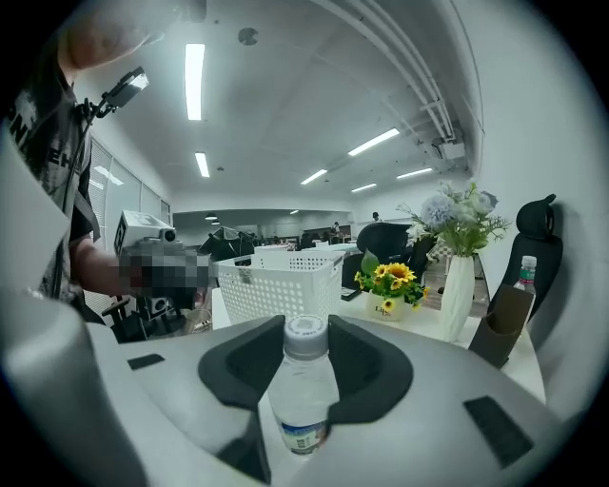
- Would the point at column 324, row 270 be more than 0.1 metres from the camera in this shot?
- yes
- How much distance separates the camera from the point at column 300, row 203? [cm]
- about 600.6 centimetres
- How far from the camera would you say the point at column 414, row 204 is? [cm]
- about 475.7 centimetres
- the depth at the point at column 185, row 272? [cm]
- about 12.8 centimetres
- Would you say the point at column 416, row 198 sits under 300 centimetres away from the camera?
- no
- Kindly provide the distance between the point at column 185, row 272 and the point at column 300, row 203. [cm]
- about 614.4 centimetres
